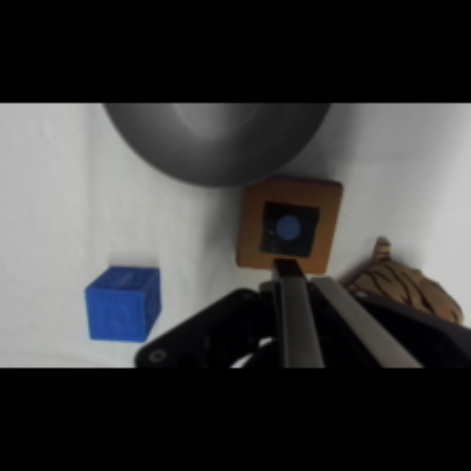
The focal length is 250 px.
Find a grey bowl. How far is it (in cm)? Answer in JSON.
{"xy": [205, 144], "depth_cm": 24.8}
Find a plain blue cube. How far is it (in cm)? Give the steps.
Location: (123, 305)
Endpoints: (124, 268), (124, 341)
Size in pixels = 341 - 268 = 73 px
True size ~ 7.6 cm
Distance = focal length * true size / size in pixels = 250 * 7.6 / 73 = 26.0 cm
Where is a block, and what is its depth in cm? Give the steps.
Location: (280, 217)
Endpoints: (240, 220), (334, 229)
Size in pixels = sqrt((334 - 240)**2 + (229 - 220)**2) = 94 px
True size ~ 9.0 cm
Distance = focal length * true size / size in pixels = 250 * 9.0 / 94 = 23.9 cm
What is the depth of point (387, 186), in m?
0.267
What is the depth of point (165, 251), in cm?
28.6
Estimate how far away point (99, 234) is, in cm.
28.1
